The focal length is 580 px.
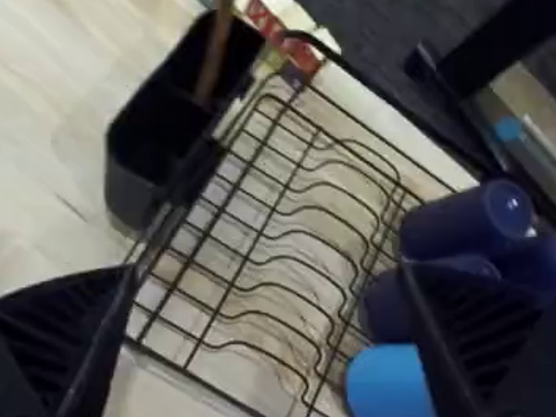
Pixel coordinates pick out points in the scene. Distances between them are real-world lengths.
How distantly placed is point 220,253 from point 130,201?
0.402ft

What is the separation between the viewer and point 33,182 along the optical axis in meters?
0.462

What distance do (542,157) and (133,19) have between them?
64.68 inches

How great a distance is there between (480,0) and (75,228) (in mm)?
2084

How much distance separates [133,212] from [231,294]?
0.124 meters

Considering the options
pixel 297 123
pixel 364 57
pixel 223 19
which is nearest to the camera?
pixel 223 19

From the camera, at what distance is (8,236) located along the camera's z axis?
0.442 metres

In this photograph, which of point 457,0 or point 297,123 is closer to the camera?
point 297,123

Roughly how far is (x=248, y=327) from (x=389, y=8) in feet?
5.618

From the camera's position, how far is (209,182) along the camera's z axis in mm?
521

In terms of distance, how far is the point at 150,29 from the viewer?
1.811ft

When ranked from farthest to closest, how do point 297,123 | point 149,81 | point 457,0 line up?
point 457,0, point 297,123, point 149,81

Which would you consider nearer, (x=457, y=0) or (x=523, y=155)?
(x=523, y=155)

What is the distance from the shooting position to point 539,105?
6.242ft

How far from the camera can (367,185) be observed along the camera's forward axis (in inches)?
23.34

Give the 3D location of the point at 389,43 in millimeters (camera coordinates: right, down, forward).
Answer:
(363, -540, 1916)

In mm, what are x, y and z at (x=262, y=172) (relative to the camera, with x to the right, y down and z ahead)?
(-15, -34, 548)

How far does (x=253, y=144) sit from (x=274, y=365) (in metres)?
0.207

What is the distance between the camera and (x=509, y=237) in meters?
0.473

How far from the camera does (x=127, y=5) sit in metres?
0.550

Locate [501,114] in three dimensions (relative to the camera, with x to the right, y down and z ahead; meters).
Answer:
(0.707, -0.298, 1.864)

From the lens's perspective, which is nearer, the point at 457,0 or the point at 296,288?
the point at 296,288

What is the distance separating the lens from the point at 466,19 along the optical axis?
6.891 ft
